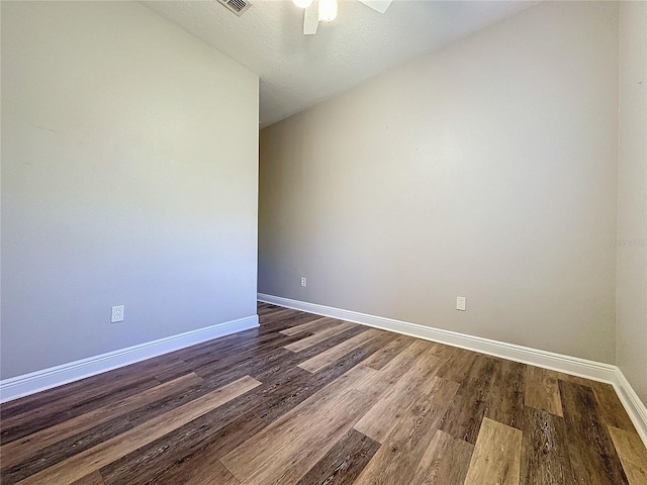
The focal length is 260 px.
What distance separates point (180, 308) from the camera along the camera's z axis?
220cm

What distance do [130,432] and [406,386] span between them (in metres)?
1.48

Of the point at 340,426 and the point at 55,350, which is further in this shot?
the point at 55,350

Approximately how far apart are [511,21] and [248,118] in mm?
2391

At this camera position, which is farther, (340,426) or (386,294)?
(386,294)

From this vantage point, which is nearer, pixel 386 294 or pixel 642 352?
pixel 642 352

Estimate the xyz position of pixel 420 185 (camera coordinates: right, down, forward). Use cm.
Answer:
(93, -55, 247)

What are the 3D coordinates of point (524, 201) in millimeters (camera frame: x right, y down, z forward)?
(1533, -313, 1957)

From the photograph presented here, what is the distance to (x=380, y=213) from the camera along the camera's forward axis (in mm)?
2746

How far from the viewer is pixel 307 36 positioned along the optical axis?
2213 millimetres

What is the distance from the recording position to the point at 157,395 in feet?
4.92

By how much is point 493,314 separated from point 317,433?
1697 mm

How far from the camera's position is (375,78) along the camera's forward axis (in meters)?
2.76

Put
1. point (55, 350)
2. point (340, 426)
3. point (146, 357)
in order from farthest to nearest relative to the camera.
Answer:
point (146, 357)
point (55, 350)
point (340, 426)

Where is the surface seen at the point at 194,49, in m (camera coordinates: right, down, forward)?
(-1.12, -1.69, 2.23)

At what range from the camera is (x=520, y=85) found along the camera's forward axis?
1.98 metres

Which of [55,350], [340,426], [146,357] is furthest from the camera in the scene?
[146,357]

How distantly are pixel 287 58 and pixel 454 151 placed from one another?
1.81m

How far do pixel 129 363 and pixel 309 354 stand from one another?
1.33 m

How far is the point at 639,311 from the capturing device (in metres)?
1.32

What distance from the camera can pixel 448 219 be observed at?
7.55 feet

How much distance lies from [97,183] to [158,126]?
0.63 m

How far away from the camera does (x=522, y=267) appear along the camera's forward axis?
197 centimetres
